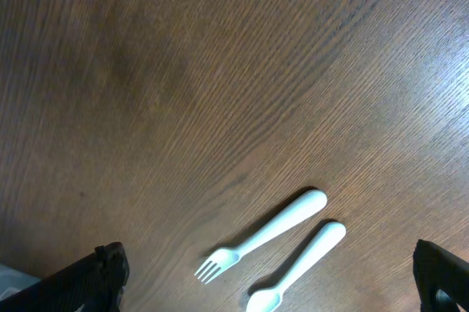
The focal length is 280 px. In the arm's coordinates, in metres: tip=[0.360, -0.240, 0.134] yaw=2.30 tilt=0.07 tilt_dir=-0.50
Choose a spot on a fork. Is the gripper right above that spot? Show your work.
Fork: pixel (309, 204)
Going straight down, the gripper lands at: (275, 121)
Offset right in the picture ~ 0.032 m
Offset up in the picture ~ -0.073 m
Picture right, in the arm's axes = (cos(yaw), sin(yaw)) = (cos(2.30), sin(2.30)) = (-0.666, 0.746)
Picture up, in the arm's axes = (-sin(yaw), cos(yaw)) = (-0.746, -0.666)
Move = offset right * picture right + offset up * picture up = 0.032 * (-0.666, 0.746) + (-0.073) * (-0.746, -0.666) = (0.033, 0.072) m
New position = tip + move = (0.360, -0.240) + (0.033, 0.072) = (0.393, -0.168) m
Distance to move = sqrt(0.033**2 + 0.072**2) = 0.079 m
Lined up (within 0.02 m)? 0.079 >= 0.02, so no
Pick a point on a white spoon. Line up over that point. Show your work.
White spoon: pixel (260, 299)
Going straight down, the gripper lands at: (275, 121)
Offset right in the picture ~ -0.011 m
Offset up in the picture ~ -0.205 m
Picture right, in the arm's axes = (cos(yaw), sin(yaw)) = (cos(2.30), sin(2.30)) = (-0.666, 0.746)
Picture up, in the arm's axes = (-sin(yaw), cos(yaw)) = (-0.746, -0.666)
Move = offset right * picture right + offset up * picture up = -0.011 * (-0.666, 0.746) + (-0.205) * (-0.746, -0.666) = (0.160, 0.128) m
New position = tip + move = (0.360, -0.240) + (0.160, 0.128) = (0.520, -0.112) m
Distance to move = sqrt(0.160**2 + 0.128**2) = 0.205 m
Lined up before moving (within 0.02 m)? 0.205 >= 0.02, so no
